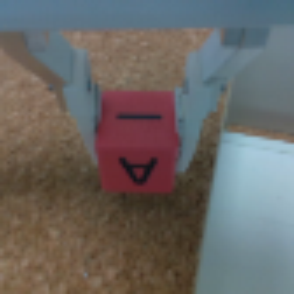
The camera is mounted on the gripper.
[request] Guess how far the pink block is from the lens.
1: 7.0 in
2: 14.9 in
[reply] 1
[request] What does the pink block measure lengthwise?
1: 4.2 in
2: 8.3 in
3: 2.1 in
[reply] 3
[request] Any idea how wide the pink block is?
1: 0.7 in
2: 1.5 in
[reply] 2
